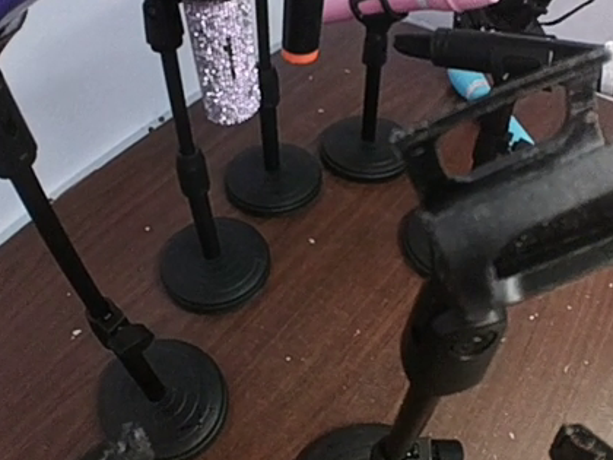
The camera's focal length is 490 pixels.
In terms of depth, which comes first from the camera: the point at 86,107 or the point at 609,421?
the point at 609,421
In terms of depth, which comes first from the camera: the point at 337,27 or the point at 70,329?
the point at 70,329
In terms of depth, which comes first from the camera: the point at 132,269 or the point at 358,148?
the point at 132,269
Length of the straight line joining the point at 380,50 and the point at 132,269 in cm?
33 centimeters
